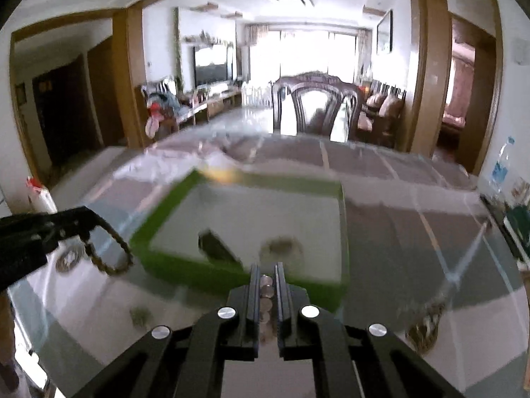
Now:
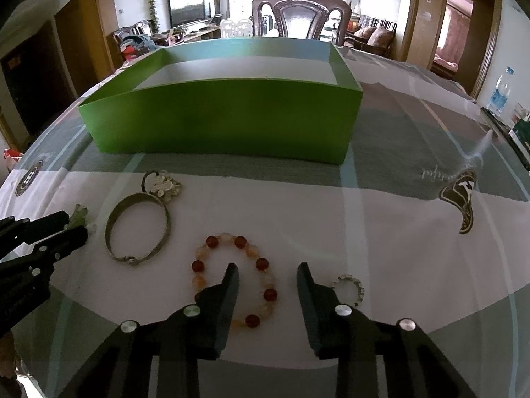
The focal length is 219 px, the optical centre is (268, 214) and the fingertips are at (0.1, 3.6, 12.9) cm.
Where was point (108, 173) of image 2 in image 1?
[157, 297]
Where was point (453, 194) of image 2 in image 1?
[414, 332]
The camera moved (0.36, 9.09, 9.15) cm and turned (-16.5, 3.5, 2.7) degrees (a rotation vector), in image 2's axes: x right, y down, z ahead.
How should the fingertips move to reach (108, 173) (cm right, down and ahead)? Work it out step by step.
Same point in image 1: (157, 297)
Lens distortion: too large to triangulate
Depth ≈ 18.6 cm
Right of the camera ≈ -17.3 cm
Down from the camera ≈ -4.4 cm
Offset = (right, down, depth) - fingertips = (-17.3, -4.4, 18.6) - (0.1, 3.6, 12.9) = (-17.4, -8.0, 5.7) cm
Between the fingers? no
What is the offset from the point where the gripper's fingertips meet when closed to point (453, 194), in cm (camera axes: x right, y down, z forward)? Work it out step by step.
Same point in image 1: (414, 332)
Lens distortion: large, but it mostly cancels out here
Corrected for the turn = (414, 332) rotated by (16.5, -3.5, -2.7) degrees = (386, 252)
Parallax in x = 386 - 453 = -67 px
Pixels from centre = 386 - 268 = 118 px
Depth = (focal length · move right - pixels from centre · move ahead) / parallax = (219 · 0.36 - 118 · 9.15) / (-67) = (78.84 - 1079.7) / (-67) = -1000.86 / (-67) = 14.9 cm
Right of the camera ≈ 17.2 cm
Down from the camera ≈ -1.9 cm
Offset = (right, down, depth) - fingertips = (17.2, -1.9, 14.9) - (0.1, 3.6, 12.9) = (17.1, -5.5, 2.0) cm
Between the fingers? no
